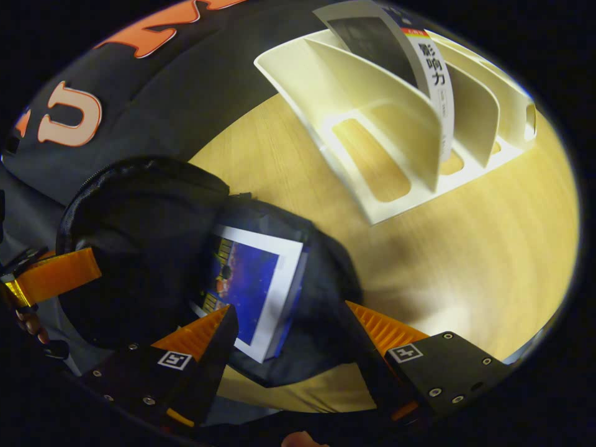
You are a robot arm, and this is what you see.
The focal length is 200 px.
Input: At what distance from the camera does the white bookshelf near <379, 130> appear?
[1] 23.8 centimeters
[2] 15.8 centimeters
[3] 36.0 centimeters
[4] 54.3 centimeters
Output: 1
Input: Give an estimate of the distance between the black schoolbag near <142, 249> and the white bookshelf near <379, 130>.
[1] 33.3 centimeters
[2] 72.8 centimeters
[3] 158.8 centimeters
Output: 1
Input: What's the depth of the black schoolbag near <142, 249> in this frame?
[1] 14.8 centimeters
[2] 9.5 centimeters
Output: 1
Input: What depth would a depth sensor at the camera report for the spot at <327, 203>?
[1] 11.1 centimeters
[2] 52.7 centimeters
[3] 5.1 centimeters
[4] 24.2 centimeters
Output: 4
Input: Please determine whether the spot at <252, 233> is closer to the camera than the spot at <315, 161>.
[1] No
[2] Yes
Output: 2
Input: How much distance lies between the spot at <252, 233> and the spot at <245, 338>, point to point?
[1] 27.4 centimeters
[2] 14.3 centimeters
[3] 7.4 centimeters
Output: 2
